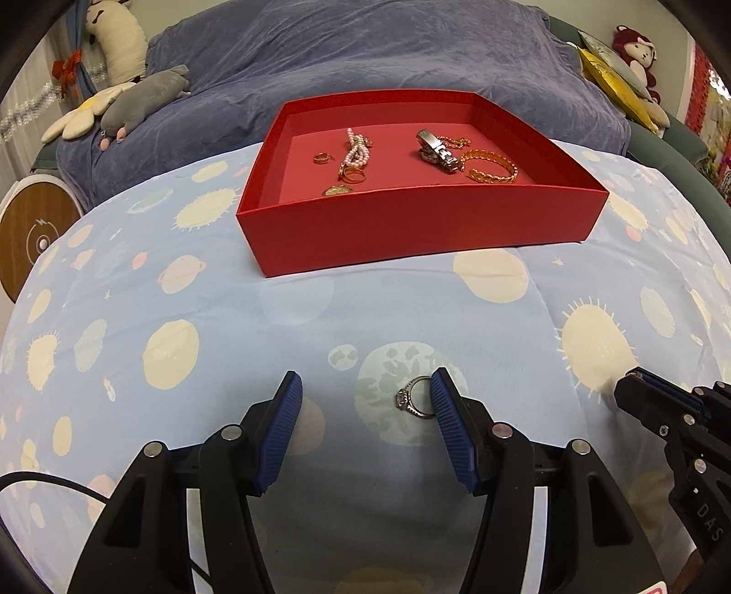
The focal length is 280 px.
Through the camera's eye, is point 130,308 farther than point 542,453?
Yes

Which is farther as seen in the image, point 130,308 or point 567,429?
point 130,308

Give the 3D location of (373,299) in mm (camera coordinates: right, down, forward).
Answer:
(3, -4, 149)

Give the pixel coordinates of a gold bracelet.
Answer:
(491, 167)

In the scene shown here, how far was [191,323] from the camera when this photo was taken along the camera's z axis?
147mm

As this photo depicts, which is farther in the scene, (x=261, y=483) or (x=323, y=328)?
(x=323, y=328)

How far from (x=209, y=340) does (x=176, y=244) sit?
4.36 inches

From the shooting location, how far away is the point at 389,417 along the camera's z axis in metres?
0.12

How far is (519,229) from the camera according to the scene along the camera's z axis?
0.16 meters

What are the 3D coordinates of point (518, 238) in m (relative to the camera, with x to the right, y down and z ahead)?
(0.099, -0.045, 0.164)

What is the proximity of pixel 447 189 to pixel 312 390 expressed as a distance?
11.6cm

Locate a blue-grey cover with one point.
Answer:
[389,55]

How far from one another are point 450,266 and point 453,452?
109 millimetres

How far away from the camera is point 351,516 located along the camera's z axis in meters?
0.09

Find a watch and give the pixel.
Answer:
(437,149)

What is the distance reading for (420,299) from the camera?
0.489ft

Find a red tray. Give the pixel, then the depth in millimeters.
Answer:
(411, 229), 148 millimeters

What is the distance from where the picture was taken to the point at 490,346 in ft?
0.43

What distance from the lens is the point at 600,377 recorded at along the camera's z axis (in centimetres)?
11.4

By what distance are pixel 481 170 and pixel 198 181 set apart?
29.7 cm

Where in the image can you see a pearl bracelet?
(357, 149)

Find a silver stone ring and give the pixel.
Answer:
[414,399]

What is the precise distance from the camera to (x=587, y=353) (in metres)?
0.12
